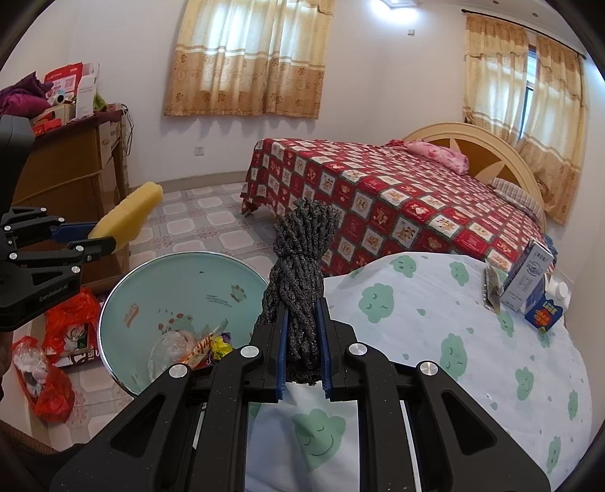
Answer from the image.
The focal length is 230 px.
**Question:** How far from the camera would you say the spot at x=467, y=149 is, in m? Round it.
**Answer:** roughly 1.81 metres

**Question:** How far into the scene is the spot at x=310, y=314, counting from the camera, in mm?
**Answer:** roughly 109 millimetres

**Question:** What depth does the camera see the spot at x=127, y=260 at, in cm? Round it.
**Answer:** roughly 94 centimetres

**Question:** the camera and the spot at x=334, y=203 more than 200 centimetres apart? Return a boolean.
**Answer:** false

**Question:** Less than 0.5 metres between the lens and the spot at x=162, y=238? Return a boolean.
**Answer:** false

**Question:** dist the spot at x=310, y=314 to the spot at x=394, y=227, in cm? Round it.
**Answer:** roughly 65 centimetres

